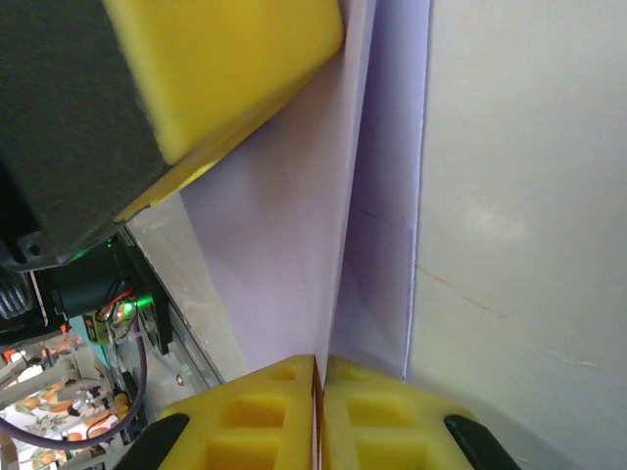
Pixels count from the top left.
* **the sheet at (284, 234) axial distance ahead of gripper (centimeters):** 4.1
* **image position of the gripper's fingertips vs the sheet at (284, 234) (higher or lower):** lower
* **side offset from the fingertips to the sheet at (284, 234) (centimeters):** left by 1.0
